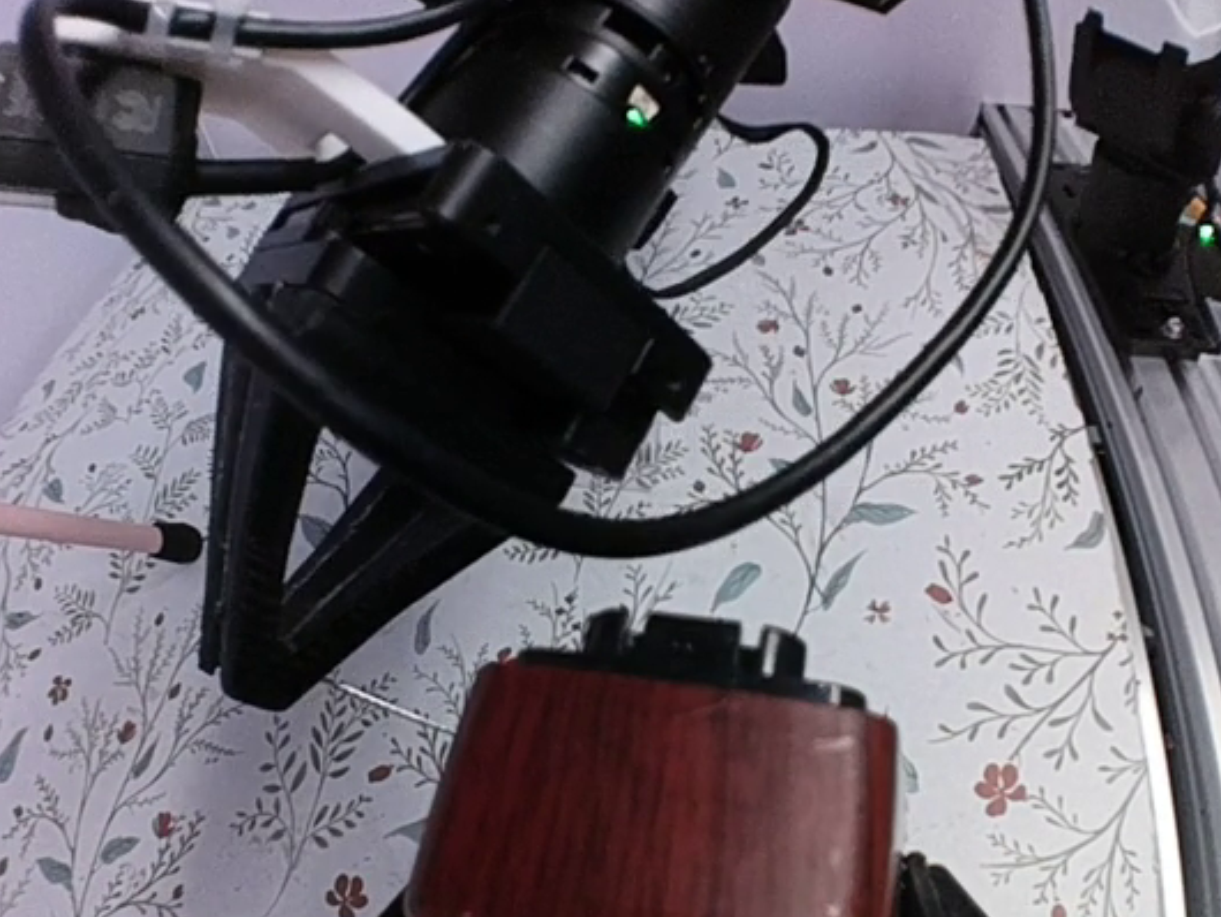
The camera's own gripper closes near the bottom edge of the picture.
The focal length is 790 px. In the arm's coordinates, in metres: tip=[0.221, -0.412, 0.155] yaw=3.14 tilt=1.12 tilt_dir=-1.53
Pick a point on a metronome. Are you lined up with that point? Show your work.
Metronome: pixel (662, 823)
Where the gripper would land if it went straight down: (679, 910)
Error right in the picture ≈ 0.003 m
Error up in the picture ≈ -0.001 m
Picture right, in the arm's axes = (cos(yaw), sin(yaw)) = (cos(3.14), sin(3.14)) = (-1.000, 0.002)
Picture up, in the arm's axes = (-sin(yaw), cos(yaw)) = (-0.002, -1.000)
Move = error right · picture right + error up · picture up = 0.003 · (-1.000, 0.002) + (-0.001) · (-0.002, -1.000) = (-0.003, 0.001) m
Target = tip + move = (0.221, -0.412) + (-0.003, 0.001) = (0.218, -0.411) m
Length of the move = √((-0.003)² + 0.001²) = 0.003 m
Lined up (within 0.02 m)? 0.003 < 0.02, so yes
